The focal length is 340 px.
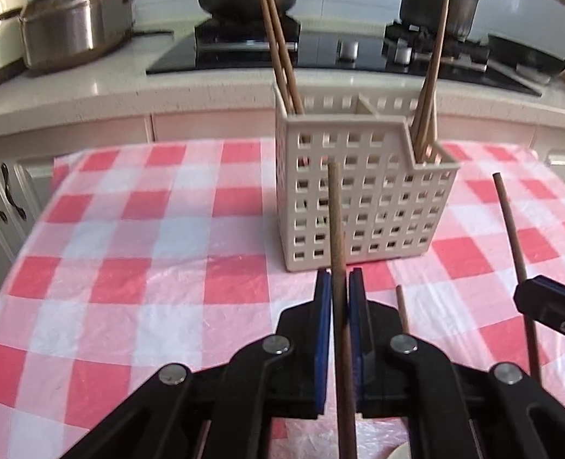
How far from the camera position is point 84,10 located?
1.644ft

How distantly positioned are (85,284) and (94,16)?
1.962ft

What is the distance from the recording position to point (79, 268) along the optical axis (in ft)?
0.972

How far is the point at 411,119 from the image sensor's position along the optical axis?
291mm

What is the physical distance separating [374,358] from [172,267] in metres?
0.263

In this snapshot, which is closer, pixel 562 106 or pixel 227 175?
pixel 227 175

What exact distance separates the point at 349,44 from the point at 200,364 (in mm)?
528

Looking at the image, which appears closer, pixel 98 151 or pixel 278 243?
pixel 278 243

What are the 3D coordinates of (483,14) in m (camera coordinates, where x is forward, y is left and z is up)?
(0.847, -0.686, 0.760)

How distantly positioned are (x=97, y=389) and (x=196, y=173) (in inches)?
11.57

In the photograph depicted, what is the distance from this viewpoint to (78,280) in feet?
0.937

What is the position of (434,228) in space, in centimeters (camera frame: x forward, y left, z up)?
(28.7, -13.9, 0.0)

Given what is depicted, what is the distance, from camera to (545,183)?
1.400 ft

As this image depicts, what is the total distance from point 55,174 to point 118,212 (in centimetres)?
21.8

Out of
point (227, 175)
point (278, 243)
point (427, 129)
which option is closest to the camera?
point (427, 129)

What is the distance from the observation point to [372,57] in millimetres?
576

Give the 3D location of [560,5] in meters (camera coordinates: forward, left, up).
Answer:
(0.767, -1.087, 0.901)

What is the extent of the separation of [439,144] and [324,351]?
25.3cm

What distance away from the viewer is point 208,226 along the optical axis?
34.9cm

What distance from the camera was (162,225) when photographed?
13.76 inches

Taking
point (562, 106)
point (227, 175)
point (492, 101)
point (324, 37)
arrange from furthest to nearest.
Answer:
point (324, 37)
point (562, 106)
point (492, 101)
point (227, 175)

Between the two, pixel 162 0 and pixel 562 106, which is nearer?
pixel 562 106

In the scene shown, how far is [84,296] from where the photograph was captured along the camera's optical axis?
272 mm
